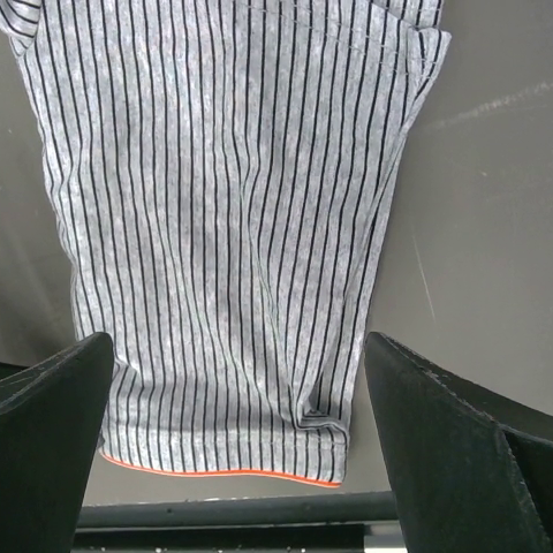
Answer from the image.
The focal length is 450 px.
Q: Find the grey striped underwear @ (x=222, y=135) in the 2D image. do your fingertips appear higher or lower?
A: Lower
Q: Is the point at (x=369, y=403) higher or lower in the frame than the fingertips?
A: Lower
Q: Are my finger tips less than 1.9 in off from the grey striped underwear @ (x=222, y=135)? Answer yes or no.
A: No
